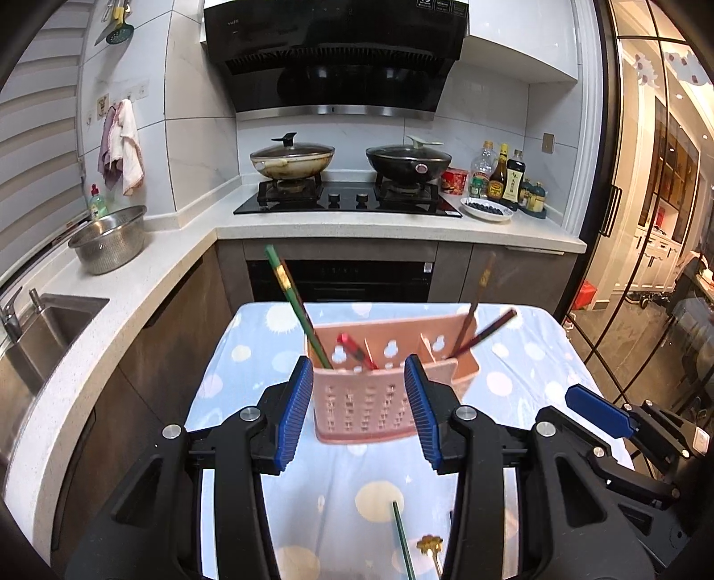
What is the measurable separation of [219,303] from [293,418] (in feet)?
2.778

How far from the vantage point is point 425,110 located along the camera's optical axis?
0.991 meters

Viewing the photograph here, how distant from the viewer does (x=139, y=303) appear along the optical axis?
41.1cm

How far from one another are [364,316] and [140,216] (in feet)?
2.089

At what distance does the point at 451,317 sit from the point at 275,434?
258 millimetres

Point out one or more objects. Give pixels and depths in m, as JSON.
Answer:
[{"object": "pink holder", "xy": [375, 402], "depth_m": 0.254}, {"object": "small tabletop", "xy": [250, 357], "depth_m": 0.407}]

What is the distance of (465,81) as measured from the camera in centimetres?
95.4

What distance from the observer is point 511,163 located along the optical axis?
92.3 cm

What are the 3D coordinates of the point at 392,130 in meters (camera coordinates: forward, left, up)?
(1.105, -0.163, 0.733)

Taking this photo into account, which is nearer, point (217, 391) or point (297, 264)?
point (217, 391)

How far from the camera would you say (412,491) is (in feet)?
0.808

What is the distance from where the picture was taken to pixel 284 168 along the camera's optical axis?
834 millimetres

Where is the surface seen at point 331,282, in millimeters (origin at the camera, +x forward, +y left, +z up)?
(870, 83, 23)

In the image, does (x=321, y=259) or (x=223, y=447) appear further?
(x=321, y=259)

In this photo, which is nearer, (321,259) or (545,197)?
(321,259)

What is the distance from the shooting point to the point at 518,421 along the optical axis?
317 millimetres

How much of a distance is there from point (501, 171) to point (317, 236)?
0.862 m

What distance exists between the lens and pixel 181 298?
1.909ft
